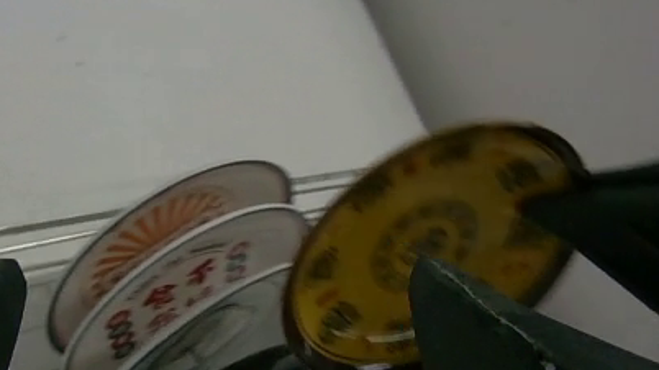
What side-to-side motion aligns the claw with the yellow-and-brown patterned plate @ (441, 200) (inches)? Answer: That's 3.7 inches to the right.
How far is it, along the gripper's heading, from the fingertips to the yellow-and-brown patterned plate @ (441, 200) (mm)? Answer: The yellow-and-brown patterned plate @ (441, 200) is 92 millimeters ahead.
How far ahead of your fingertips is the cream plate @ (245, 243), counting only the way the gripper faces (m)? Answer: About 0.148 meters.
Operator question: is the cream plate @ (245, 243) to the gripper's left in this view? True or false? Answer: false
